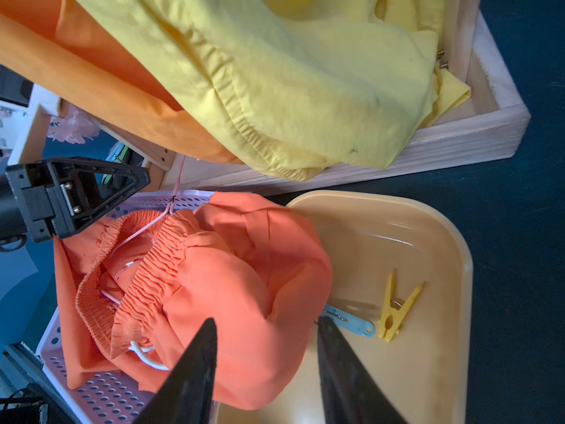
Distance of the spot at column 505, row 314 from the lens? I need it in centimetres.
20.7

Distance of the spot at column 397, row 69 from the lens? I need it in centimetres.
22.7

Distance of the spot at column 493, row 124 from the lens? I need it in centimetres.
21.5

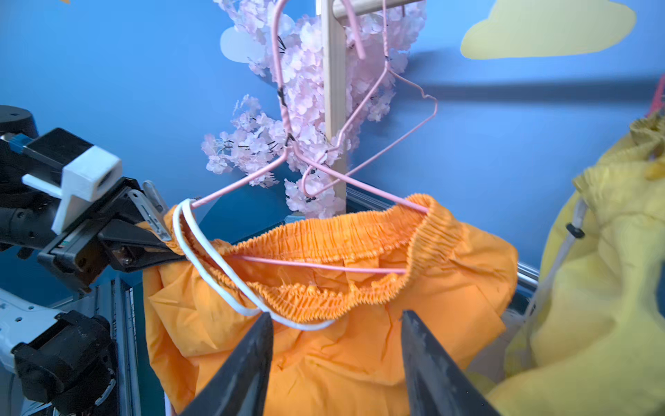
Distance of the spot at column 147, row 368 from the lens? I need it in centimetres.
44.1

Distance of the spot at column 124, row 204 from the lens? I need it in centimetres.
24.1

Distance of the spot at column 72, row 340 from the lens? I need it in centimetres.
34.2

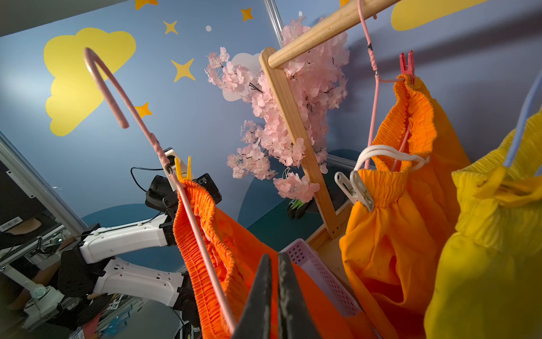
Distance of the spot at column 293, row 137 from the lens? I need it in centimetres.
50.4

Distance of the spot at column 187, row 152 from the lens? I need it in centimetres.
78.7

Distance of the spot at column 286, row 310 from the lens? I need it in centimetres.
6.7

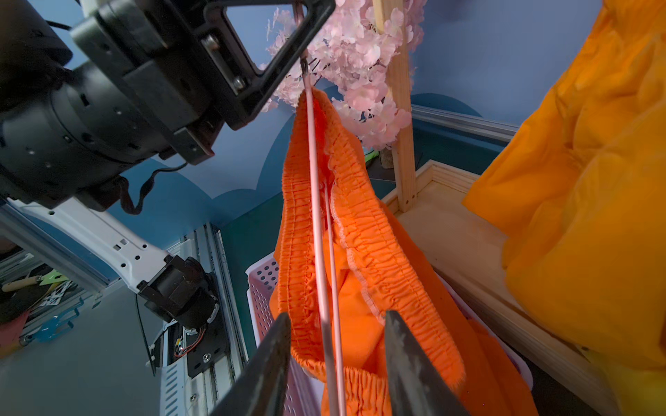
Distance of the spot at column 116, row 224 from the lens? I need it in centimetres.
35.6

Distance of the spot at column 414, row 360 from the lens? I need it in centimetres.
6.7

Distance of the spot at column 127, row 250 from the lens? I need it in centimetres.
35.9

